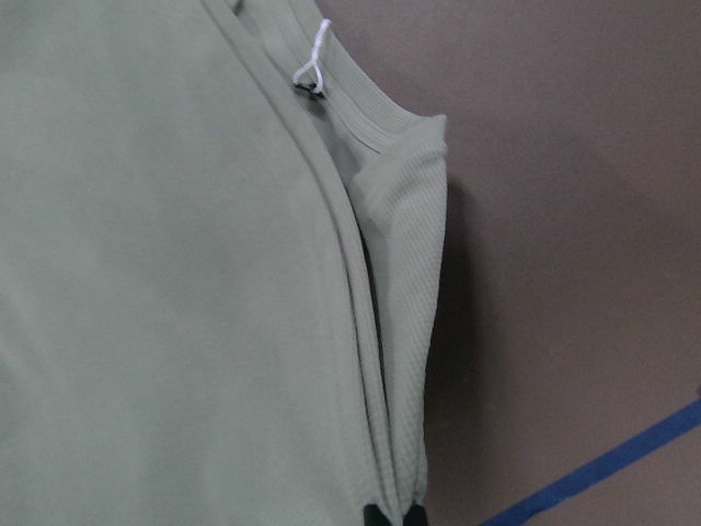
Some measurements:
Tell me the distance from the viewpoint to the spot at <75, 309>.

305 mm

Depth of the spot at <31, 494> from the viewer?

299 mm

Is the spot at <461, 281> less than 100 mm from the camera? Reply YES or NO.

NO

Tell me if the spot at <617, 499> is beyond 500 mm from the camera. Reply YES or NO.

NO

